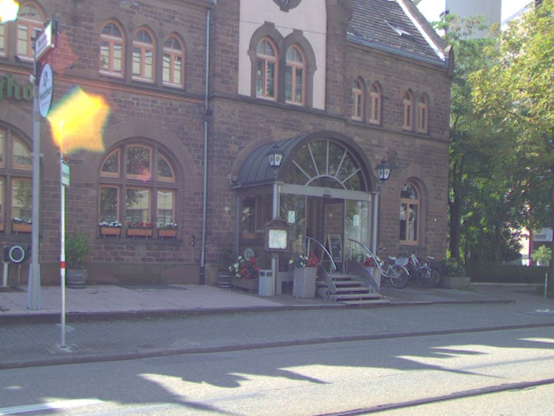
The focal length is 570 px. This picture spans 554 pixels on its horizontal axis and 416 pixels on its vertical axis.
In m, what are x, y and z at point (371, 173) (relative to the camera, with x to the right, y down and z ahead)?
(3.24, -1.14, 20.99)

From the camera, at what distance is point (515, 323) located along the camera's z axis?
14061 millimetres

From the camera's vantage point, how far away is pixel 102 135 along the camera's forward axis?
14.9 m

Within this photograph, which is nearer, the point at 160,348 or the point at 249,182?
the point at 160,348

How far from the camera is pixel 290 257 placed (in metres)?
15.0

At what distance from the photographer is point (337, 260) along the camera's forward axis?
61.5 feet

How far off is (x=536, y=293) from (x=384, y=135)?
7710mm

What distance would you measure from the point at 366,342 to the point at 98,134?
8.76 meters

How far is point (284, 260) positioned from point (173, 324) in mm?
8050

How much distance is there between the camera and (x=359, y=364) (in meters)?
7.81

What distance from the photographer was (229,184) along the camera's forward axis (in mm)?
16210

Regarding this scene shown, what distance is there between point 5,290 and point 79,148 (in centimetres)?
419

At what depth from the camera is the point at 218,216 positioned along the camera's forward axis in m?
16.5

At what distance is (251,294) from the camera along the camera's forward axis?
46.8 feet

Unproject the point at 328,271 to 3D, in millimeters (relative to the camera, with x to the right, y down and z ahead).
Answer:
(1418, 1730, 16653)

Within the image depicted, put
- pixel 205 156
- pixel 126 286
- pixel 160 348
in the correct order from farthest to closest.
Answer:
pixel 205 156 > pixel 126 286 > pixel 160 348

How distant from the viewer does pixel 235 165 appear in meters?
16.9

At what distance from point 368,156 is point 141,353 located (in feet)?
46.4

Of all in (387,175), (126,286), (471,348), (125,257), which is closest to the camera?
(471,348)

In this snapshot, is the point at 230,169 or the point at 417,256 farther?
the point at 417,256

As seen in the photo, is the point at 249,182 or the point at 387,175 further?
the point at 387,175

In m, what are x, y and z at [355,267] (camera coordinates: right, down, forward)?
(2.11, 1.59, 16.11)

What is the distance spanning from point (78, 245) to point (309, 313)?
18.9 ft
